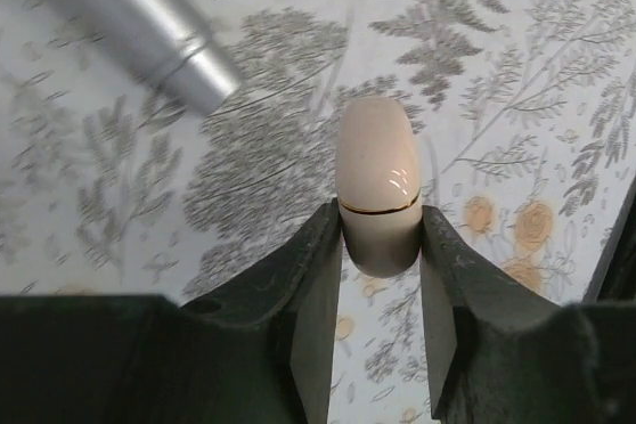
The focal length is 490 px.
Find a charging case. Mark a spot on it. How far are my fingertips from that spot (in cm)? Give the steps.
Where the fingertips would meet: pixel (380, 217), depth ≈ 14.9 cm
Charging case: pixel (378, 163), depth ≈ 12.3 cm
Forward = object depth − fingertip depth = 12.3 − 14.9 = -2.6 cm
Right of the fingertips ≈ 0.0 cm
Down from the fingertips ≈ -1.7 cm
Distance = √(forward² + right² + down²) = √((-2.6)² + 0.0² + (-1.7)²) = 3.1 cm
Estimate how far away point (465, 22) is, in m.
0.246
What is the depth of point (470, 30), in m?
0.248
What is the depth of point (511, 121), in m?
0.266
